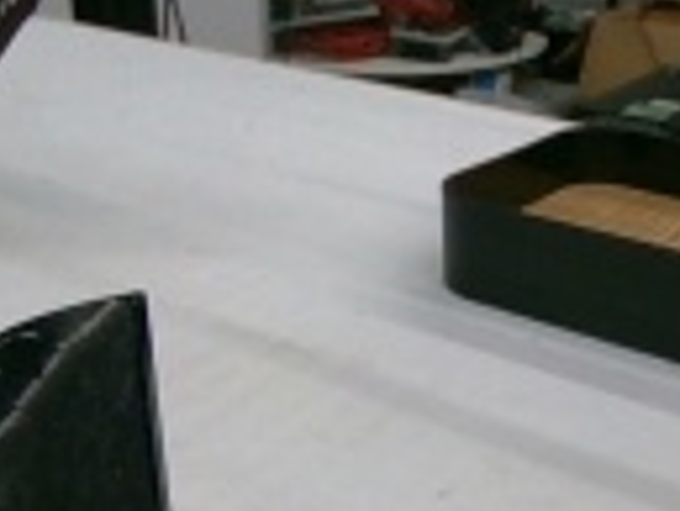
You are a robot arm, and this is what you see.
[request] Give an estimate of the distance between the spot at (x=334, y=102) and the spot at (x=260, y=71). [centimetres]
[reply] 7.5
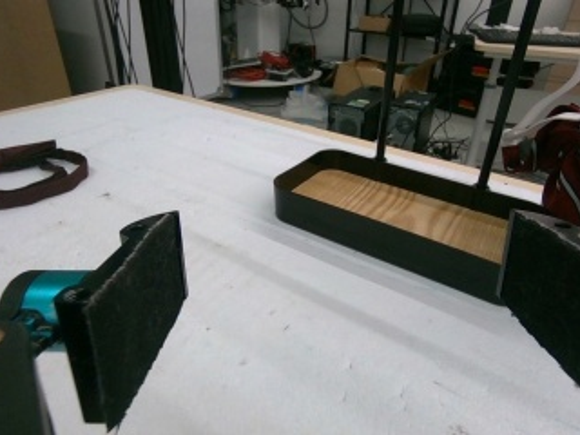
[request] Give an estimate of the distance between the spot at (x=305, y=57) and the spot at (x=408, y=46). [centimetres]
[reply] 75.8
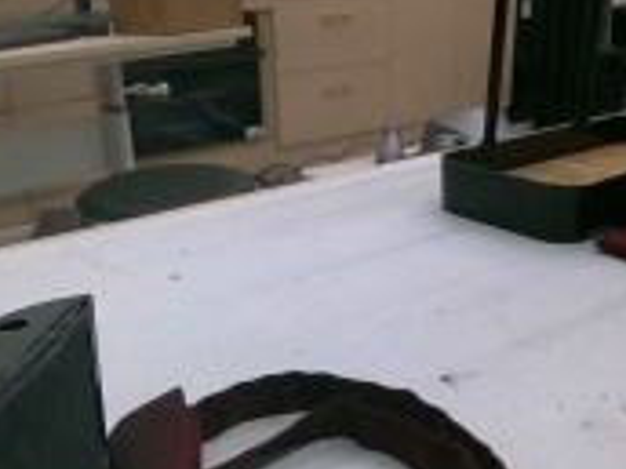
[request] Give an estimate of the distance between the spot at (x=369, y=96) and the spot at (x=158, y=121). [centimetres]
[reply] 87.4
